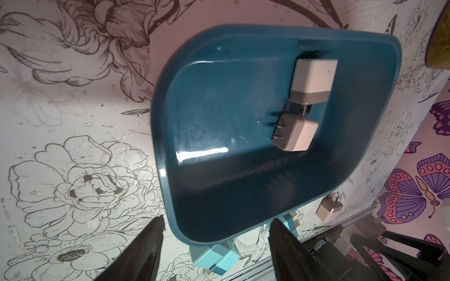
Query: In the camera on the hand, the dark teal storage box at <161, 136> is how much up or down from the gripper center line?
Result: Just 5.0 centimeters up.
Query: Work out how far left or right the dark teal storage box at <161, 136> is from the claw.
Result: Maybe 3.1 centimeters to the left.
Query: How far does the hand have to reach forward to get level with the dark teal storage box at <161, 136>?
Result: Roughly 1.5 centimeters.
